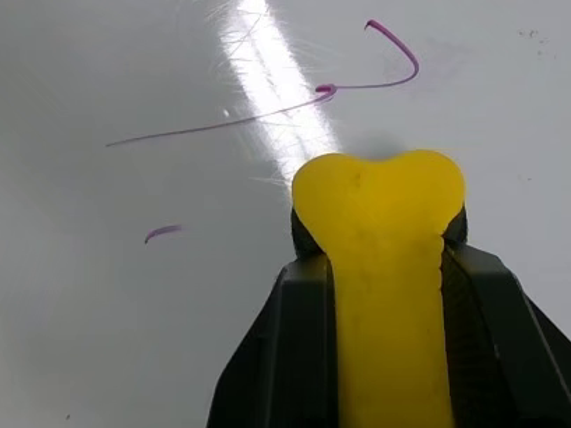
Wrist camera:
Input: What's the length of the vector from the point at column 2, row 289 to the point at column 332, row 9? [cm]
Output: 10.1 centimeters
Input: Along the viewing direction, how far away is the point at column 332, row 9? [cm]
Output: 13.6 centimeters
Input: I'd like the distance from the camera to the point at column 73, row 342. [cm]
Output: 12.3 centimeters
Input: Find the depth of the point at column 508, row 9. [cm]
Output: 13.4 centimeters
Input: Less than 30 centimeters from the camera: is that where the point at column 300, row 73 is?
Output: yes
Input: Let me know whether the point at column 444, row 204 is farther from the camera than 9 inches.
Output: no
